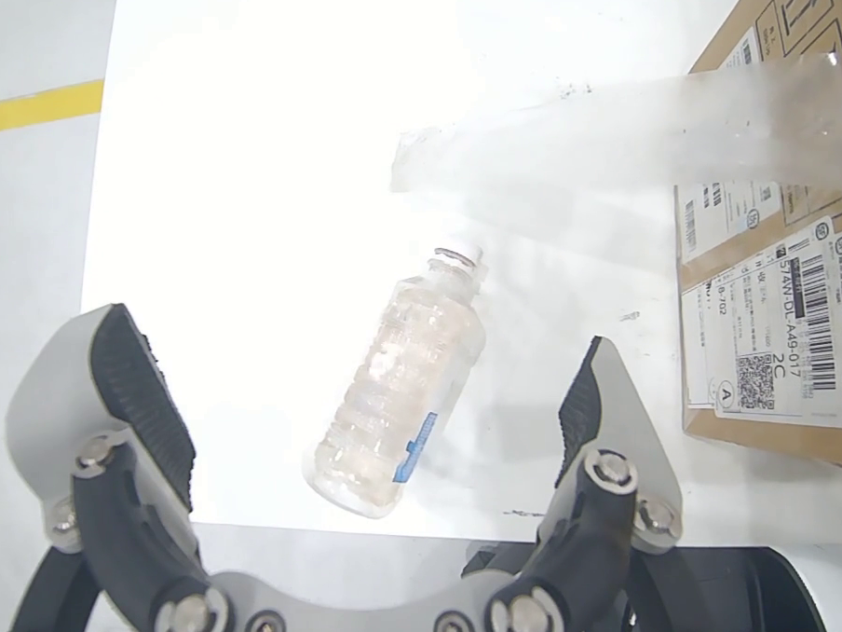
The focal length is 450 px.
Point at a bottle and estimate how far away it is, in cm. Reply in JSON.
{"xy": [407, 385], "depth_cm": 26.2}
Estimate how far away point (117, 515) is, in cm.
6.8
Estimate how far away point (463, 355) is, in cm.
28.7
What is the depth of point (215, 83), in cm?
38.5
